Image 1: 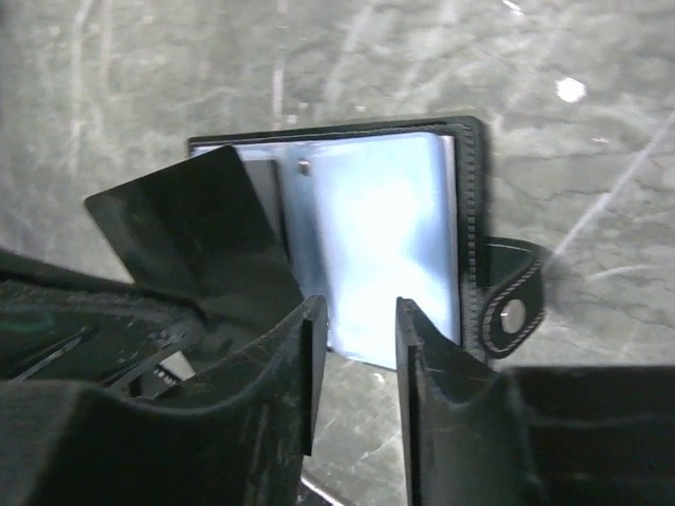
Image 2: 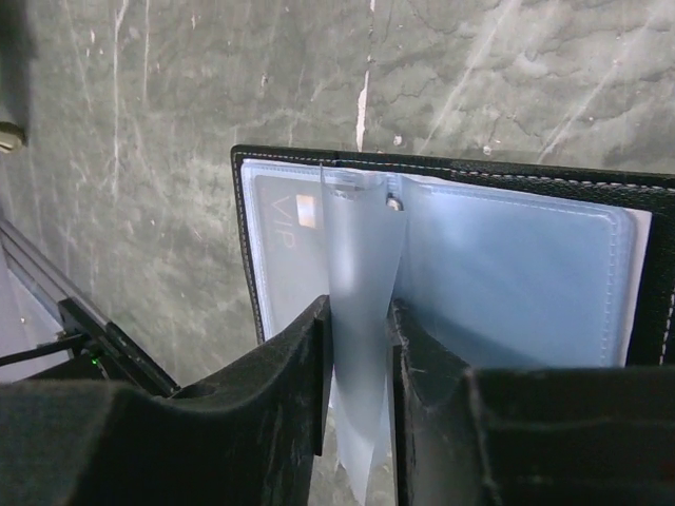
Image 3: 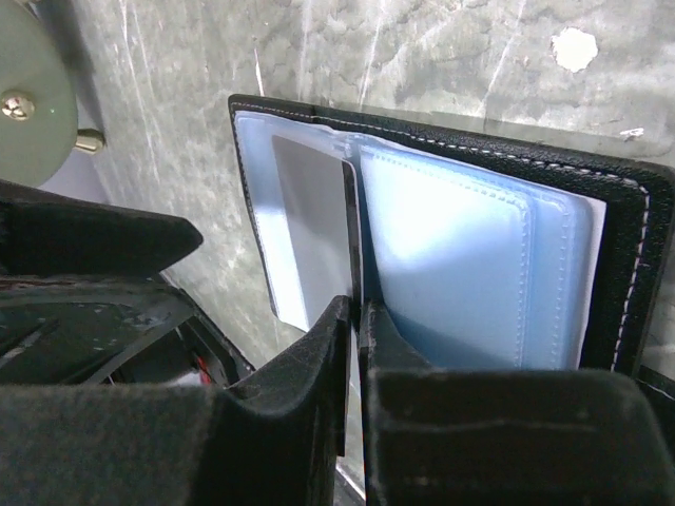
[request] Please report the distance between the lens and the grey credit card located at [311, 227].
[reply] About 15.7 centimetres
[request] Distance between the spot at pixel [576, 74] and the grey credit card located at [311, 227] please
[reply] About 9.9 centimetres
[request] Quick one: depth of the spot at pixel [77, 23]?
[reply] About 36.7 centimetres
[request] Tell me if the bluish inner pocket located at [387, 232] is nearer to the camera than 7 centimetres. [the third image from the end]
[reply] No
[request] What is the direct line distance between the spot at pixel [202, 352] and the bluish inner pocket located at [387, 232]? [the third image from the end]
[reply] About 9.1 centimetres
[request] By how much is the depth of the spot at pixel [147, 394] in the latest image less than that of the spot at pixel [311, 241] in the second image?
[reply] 12.6 centimetres
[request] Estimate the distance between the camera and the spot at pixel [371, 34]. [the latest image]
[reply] About 11.2 centimetres
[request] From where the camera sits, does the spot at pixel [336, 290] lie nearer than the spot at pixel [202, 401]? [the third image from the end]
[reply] No
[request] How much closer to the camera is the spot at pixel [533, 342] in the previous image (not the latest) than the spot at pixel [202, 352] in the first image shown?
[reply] 8.3 centimetres
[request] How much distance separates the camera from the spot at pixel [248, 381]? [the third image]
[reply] About 8.5 centimetres
